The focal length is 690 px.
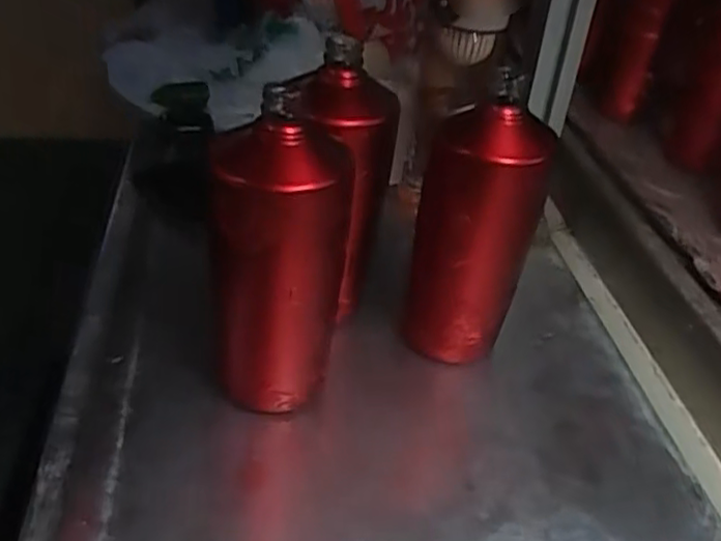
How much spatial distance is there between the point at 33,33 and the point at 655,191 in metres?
0.827

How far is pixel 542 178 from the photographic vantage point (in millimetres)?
443

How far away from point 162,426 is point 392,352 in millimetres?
174

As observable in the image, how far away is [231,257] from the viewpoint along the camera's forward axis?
0.414 m

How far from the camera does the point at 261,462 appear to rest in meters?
0.438

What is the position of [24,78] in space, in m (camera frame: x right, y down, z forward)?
(-0.478, -0.273, 0.984)

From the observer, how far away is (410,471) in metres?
0.443

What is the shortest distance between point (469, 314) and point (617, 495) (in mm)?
152

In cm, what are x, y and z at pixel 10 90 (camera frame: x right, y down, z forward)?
(-50.9, -26.2, 100.8)

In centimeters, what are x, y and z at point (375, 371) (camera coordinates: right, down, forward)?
(1.1, 7.4, 51.1)

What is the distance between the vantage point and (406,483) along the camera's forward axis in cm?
43.7

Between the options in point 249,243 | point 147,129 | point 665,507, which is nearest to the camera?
point 249,243

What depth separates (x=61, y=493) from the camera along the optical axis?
40.0 centimetres

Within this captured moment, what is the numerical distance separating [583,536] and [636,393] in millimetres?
141

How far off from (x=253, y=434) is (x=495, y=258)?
0.200 meters

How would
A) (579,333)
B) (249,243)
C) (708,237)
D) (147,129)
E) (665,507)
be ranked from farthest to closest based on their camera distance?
1. (147,129)
2. (708,237)
3. (579,333)
4. (665,507)
5. (249,243)

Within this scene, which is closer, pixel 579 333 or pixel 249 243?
pixel 249 243

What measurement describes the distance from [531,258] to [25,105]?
0.772 metres

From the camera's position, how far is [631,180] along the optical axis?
0.735 m

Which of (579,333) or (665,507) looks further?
(579,333)

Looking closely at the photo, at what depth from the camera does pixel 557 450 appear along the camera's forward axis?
0.474 meters

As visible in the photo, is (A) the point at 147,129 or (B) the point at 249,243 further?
(A) the point at 147,129

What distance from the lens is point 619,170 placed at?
736mm
